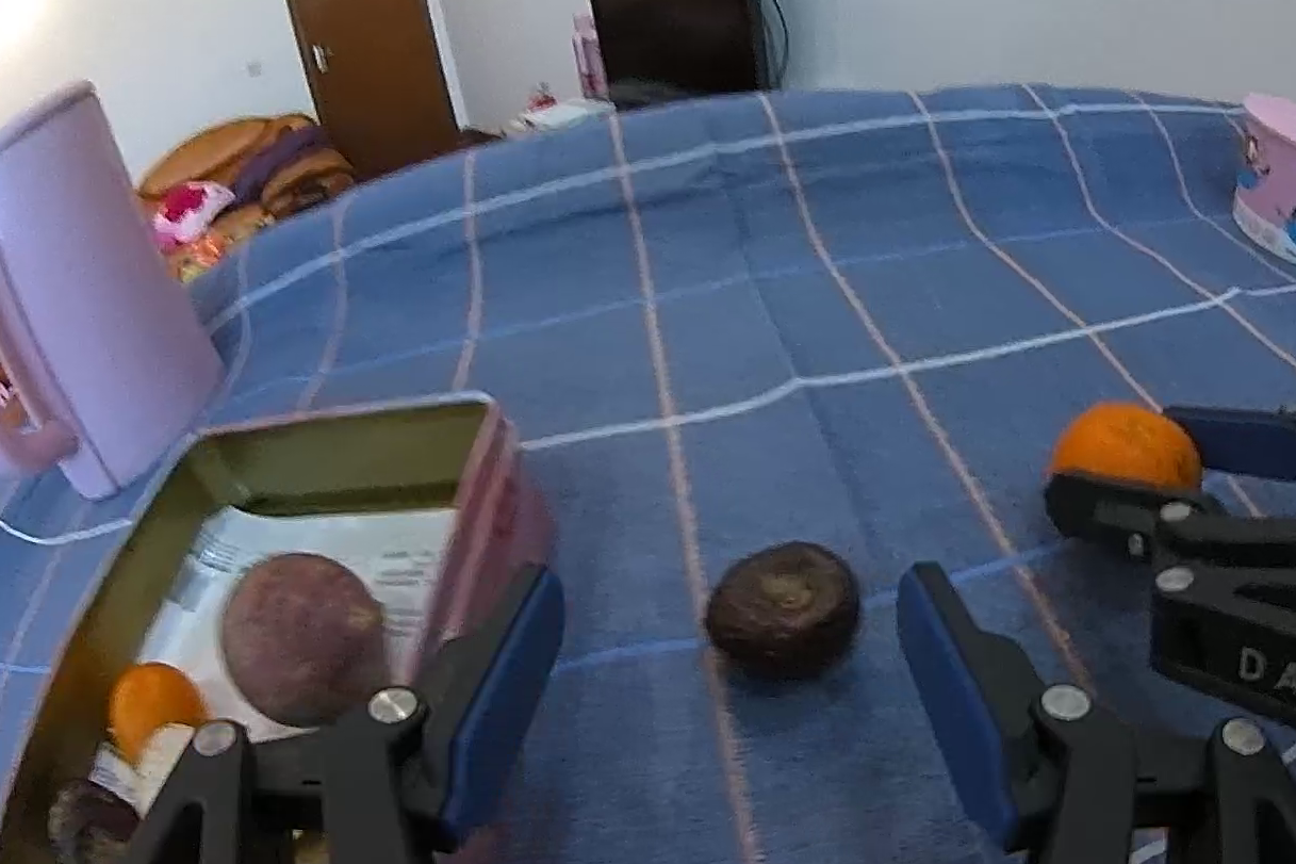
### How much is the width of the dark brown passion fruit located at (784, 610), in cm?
3.7 cm.

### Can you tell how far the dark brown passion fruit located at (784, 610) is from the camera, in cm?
14.3 cm.

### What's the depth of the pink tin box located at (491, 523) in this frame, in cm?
15.6 cm.

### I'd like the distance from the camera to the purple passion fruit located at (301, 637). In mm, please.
125 mm.

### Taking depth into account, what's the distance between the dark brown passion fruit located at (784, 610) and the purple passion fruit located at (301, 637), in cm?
11.7 cm.

